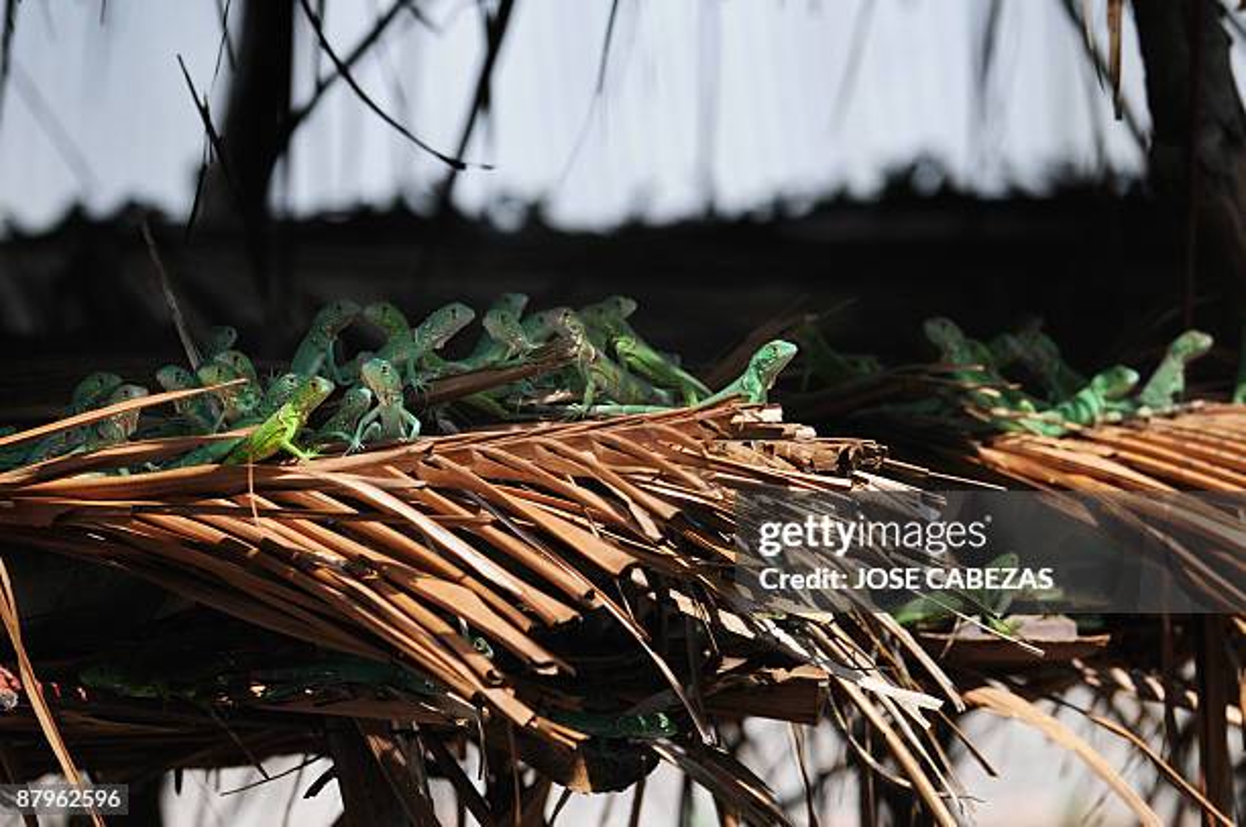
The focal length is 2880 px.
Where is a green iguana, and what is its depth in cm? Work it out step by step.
Pixel: (284, 426)
Endpoints: (224, 463), (330, 381)
Size in the image = √((330 - 224)² + (463 - 381)²) = 134 px
Actual size ≈ 9.0 cm
Distance = focal length × actual size / size in the image = 2880 × 9.0 / 134 = 193.4 cm
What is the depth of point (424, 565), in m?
1.902
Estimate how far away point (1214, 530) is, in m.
2.269
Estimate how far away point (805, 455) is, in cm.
196.7
